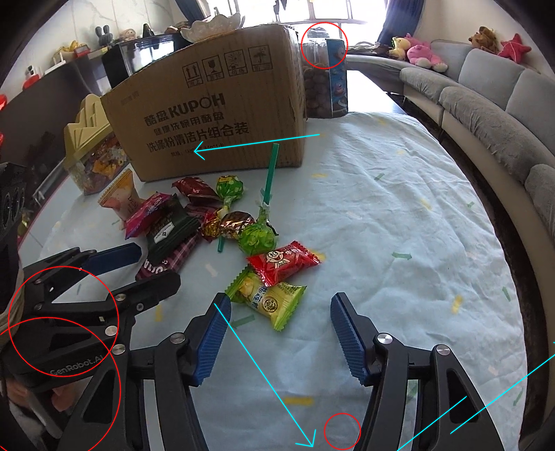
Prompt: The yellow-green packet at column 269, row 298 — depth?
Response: 4.6 inches

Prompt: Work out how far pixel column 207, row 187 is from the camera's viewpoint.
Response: 7.5 inches

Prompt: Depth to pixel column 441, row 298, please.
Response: 4.2 inches

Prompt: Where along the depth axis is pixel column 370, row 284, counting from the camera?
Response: 4.9 inches

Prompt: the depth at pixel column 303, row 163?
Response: 8.6 inches

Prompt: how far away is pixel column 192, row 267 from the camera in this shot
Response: 6.1 inches

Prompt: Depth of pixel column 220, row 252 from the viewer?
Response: 6.3 inches

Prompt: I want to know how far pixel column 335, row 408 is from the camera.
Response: 3.2 inches

